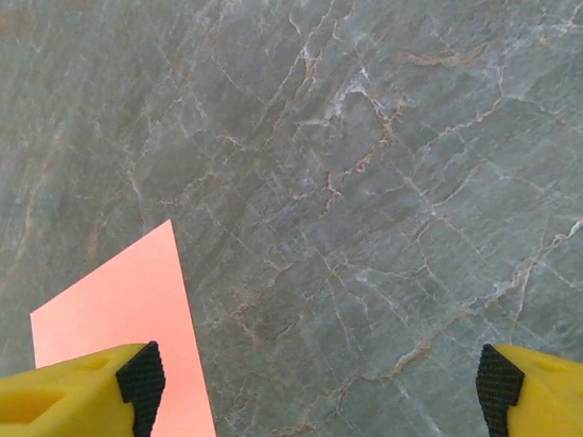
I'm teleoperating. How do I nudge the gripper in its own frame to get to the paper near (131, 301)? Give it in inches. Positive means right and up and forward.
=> -4.3, -3.2, 4.9
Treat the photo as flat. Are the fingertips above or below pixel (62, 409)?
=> above
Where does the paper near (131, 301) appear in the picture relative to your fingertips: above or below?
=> above
